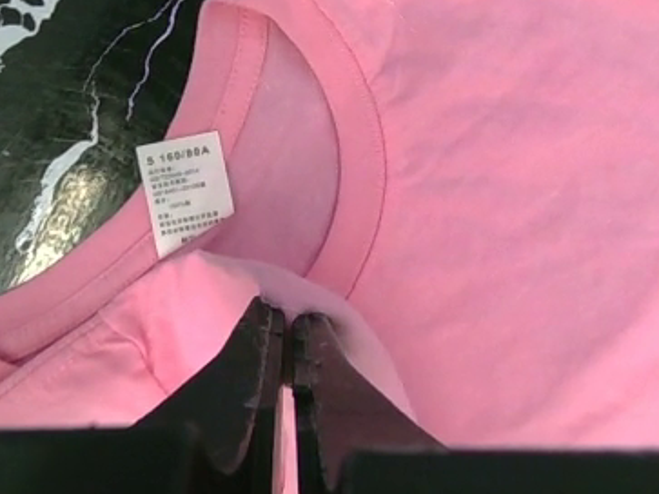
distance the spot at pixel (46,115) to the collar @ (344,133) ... 109 millimetres
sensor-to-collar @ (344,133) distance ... 265 millimetres
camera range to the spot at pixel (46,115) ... 251 millimetres
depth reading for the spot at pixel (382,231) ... 274 millimetres
